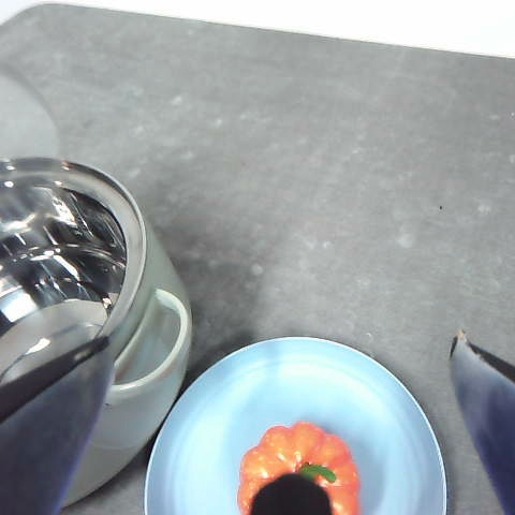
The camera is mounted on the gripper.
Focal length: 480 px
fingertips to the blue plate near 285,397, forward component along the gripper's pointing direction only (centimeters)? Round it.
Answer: 20 centimeters
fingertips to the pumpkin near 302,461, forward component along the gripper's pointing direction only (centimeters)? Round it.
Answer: 11 centimeters
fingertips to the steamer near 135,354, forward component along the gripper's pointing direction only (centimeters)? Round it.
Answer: 14 centimeters
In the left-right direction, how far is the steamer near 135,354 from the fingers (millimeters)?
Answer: left by 89 millimeters
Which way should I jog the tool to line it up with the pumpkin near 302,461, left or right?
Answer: right
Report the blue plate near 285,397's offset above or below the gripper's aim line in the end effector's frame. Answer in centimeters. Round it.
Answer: down by 17 centimeters
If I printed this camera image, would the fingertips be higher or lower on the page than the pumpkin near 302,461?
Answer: higher
